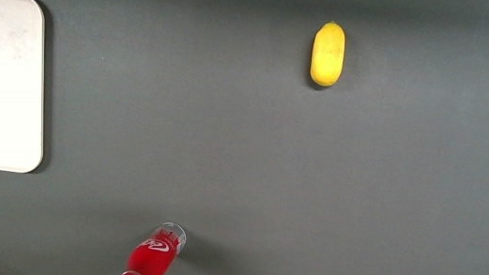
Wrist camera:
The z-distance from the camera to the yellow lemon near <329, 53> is 50.5 centimeters.
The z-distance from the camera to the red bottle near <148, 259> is 47.5 centimeters.
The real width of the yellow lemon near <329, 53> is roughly 4.6 centimeters.
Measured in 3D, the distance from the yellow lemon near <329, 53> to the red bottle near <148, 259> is 37.5 centimeters.
